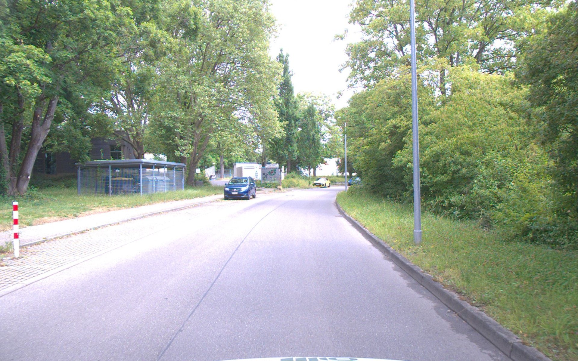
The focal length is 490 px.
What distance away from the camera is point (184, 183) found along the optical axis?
133 ft

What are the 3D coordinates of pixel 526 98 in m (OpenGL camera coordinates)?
(4.76, 1.55, -9.95)

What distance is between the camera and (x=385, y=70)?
76.9ft

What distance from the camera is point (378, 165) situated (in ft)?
97.3

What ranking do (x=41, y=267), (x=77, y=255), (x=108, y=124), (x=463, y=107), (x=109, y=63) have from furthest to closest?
1. (x=108, y=124)
2. (x=109, y=63)
3. (x=463, y=107)
4. (x=77, y=255)
5. (x=41, y=267)

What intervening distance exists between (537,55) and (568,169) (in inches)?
88.5

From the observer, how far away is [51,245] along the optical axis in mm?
11228

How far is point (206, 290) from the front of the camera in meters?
6.73

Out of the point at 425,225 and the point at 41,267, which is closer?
the point at 41,267

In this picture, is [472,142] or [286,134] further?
[286,134]

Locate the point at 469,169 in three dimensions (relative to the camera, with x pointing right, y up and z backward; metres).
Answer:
(5.08, 0.23, -14.04)

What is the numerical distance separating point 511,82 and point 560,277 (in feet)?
17.6

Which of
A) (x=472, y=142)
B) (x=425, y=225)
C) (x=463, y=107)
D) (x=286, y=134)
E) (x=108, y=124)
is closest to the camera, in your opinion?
(x=425, y=225)

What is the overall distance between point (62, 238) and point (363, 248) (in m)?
7.45

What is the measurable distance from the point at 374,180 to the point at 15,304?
2925 cm

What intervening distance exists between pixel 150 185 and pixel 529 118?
27322mm

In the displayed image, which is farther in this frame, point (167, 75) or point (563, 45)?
point (167, 75)

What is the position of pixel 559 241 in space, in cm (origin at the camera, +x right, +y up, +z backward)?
(528, -121, -966)

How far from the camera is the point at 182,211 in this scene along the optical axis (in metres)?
22.8

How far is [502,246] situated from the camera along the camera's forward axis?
9.22 meters

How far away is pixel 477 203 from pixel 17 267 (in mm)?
11341

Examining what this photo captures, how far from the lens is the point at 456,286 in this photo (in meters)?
6.40

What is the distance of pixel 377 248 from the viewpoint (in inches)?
433
